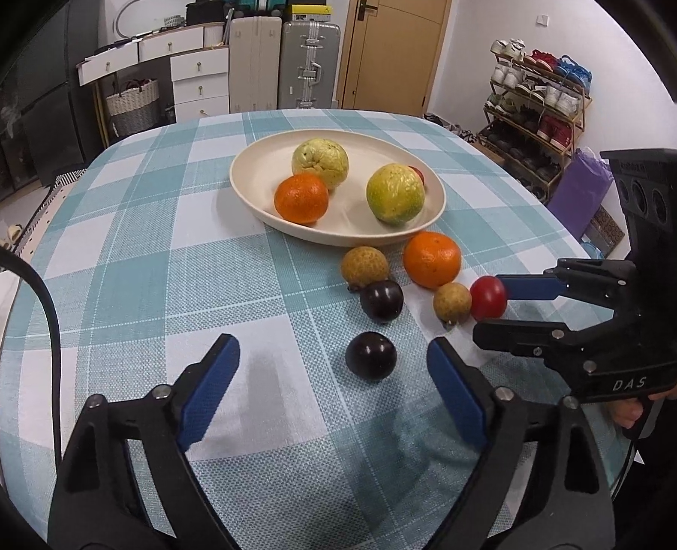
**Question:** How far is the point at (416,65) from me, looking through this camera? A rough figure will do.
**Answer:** Somewhere near 177 centimetres.

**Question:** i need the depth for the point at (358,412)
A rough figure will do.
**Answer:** The camera is 12 centimetres from the point at (358,412).

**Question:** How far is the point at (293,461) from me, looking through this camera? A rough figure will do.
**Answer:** 10 centimetres or so.

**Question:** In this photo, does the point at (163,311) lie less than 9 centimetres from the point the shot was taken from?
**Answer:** No

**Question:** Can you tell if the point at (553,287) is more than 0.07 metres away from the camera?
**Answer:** Yes

